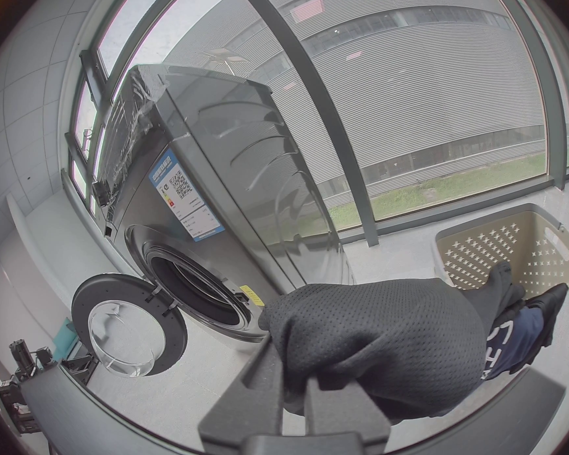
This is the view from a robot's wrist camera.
How far does the spot at pixel (305, 110) lie from the point of view of this shot? [millimetres] Answer in JSON.
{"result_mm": 696}
How far apart are the spot at pixel (253, 182) and the spot at pixel (305, 110) in real space, point to point? [millimetres] Answer in JSON.
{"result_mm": 672}
Camera distance of the spot at pixel (168, 168)? [millimetres] Answer in JSON.
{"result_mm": 164}
Quick one: the spot at pixel (253, 182) nearer the lens than the spot at pixel (198, 294)? Answer in JSON.
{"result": true}
Need the farther of the spot at pixel (155, 123) and the spot at pixel (195, 218) from the camera. Answer in JSON.
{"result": "spot at pixel (195, 218)"}
Now find how far the spot at pixel (155, 123) is from the spot at pixel (417, 204). [millimetres] Answer in JSON.
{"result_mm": 1131}
Estimate the true distance between the spot at pixel (198, 294) and the spot at pixel (168, 168). [millimetres] Answer in JSON.
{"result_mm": 506}
Estimate how far from the lens the spot at pixel (417, 204) is. [millimetres] Answer in JSON.
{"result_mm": 820}
